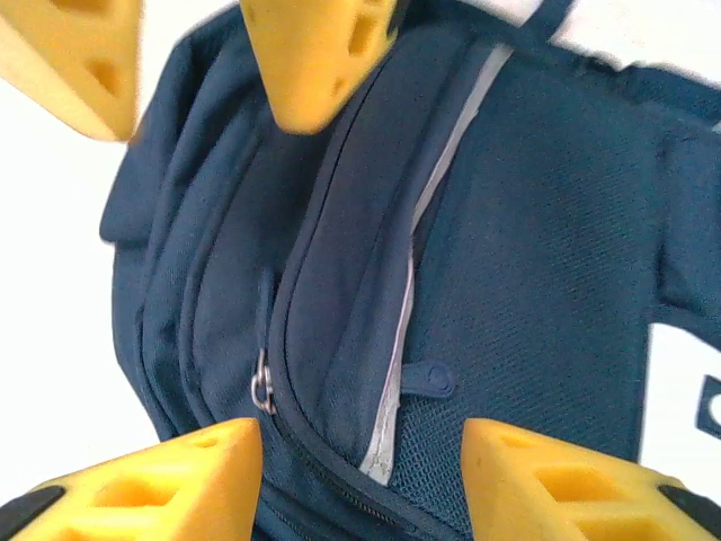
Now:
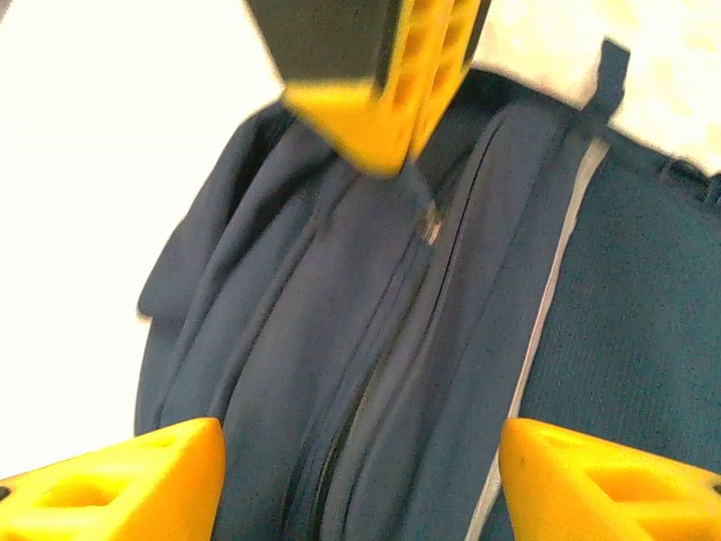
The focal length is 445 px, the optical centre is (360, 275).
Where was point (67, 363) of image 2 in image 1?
[59, 281]
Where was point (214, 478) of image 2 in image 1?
on the gripper
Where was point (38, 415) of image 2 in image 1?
[37, 327]
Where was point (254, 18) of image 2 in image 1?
out of view
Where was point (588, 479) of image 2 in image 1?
on the gripper
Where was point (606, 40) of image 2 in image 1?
out of view
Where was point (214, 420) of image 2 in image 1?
on the gripper
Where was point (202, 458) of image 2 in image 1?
on the gripper
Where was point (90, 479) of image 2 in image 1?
on the gripper
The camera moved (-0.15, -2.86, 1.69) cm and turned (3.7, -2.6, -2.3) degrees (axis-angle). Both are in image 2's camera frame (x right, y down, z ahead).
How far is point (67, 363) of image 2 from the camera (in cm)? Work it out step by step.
In image 1: (59, 281)
Lens distortion: small
With the camera's turn undone = (59, 281) rotated by (-3.7, 2.6, 2.3) degrees = (86, 298)
Parallax in y = 298 - 363 = -65 px
Pixels from centre = 298 - 275 = 23 px
Depth = (focal length · move down - pixels from centre · move ahead) / parallax = (445 · (-2.86) - 23 · 1.69) / (-65) = (-1272.7 - 38.87) / (-65) = -1311.57 / (-65) = 20.2 cm
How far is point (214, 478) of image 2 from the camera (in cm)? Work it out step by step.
In image 1: it moves with the camera, so can't triangulate
Depth by eye ≈ 8.8 cm
